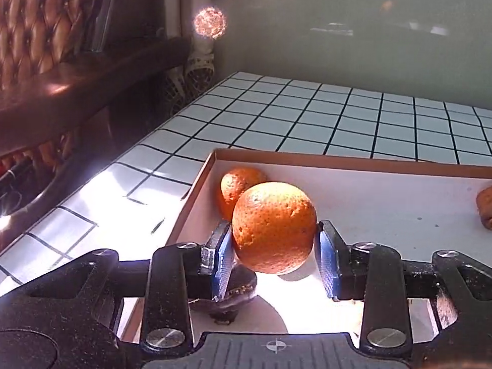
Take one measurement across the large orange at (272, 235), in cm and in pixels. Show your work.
Actual size ≈ 3.6 cm
Endpoints: (268, 273), (278, 182)
Size in pixels = √((278 − 268)² + (273 − 182)²) = 92 px
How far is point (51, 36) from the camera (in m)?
0.461
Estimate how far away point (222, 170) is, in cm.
27.9
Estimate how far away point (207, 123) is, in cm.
43.9
